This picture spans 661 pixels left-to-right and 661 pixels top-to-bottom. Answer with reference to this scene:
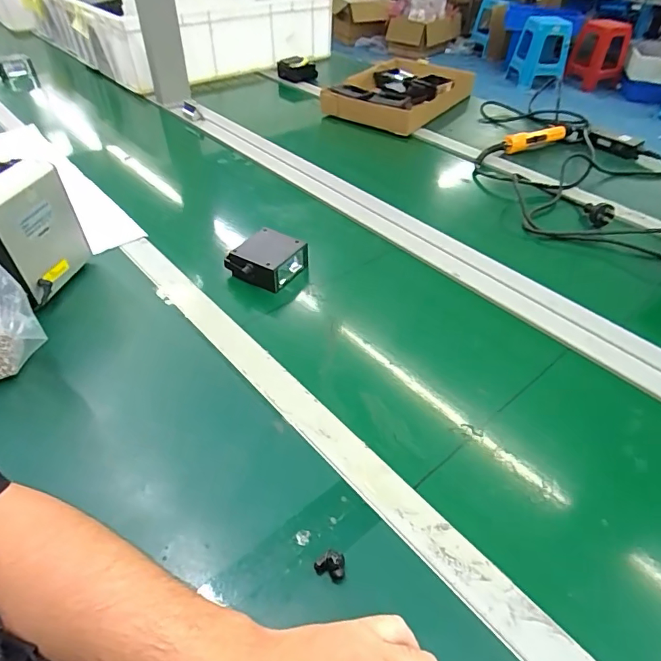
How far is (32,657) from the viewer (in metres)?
0.284

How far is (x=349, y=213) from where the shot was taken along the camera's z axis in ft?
2.639

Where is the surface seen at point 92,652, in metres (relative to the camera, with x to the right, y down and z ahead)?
(-0.143, 0.193, 0.275)

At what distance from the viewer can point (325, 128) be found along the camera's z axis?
1211mm

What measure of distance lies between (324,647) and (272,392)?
0.886 ft

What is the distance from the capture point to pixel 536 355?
1.826 ft

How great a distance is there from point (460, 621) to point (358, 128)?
1079mm

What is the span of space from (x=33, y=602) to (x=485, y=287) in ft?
1.955

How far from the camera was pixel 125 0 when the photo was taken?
1.313 meters

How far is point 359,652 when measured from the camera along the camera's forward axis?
0.278 metres

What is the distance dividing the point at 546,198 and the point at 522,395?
54.7cm

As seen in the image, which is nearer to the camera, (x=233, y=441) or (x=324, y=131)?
(x=233, y=441)

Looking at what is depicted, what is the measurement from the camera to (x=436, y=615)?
13.89 inches

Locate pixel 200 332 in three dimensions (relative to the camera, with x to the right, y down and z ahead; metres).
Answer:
(-0.164, 0.002, 0.578)

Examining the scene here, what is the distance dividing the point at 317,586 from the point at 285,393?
203 mm

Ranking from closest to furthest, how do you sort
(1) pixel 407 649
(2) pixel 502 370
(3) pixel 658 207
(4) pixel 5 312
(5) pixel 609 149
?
(1) pixel 407 649
(4) pixel 5 312
(2) pixel 502 370
(3) pixel 658 207
(5) pixel 609 149

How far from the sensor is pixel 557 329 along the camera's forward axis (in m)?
0.594

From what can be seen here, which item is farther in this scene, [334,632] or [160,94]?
[160,94]

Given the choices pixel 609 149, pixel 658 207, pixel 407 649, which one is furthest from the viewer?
pixel 609 149

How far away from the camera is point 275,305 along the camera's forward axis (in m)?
0.639

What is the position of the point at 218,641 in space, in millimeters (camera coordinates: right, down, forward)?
(-67, 187, 274)

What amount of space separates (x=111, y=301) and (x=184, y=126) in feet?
2.287

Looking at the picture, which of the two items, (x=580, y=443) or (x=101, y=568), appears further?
(x=580, y=443)
